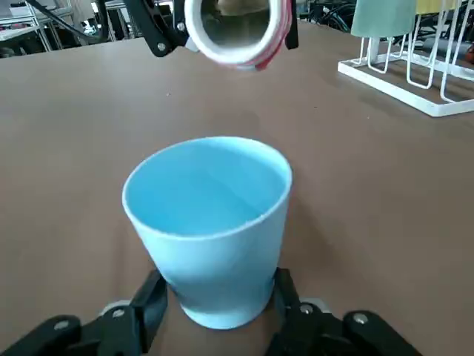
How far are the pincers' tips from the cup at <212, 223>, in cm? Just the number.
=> 4
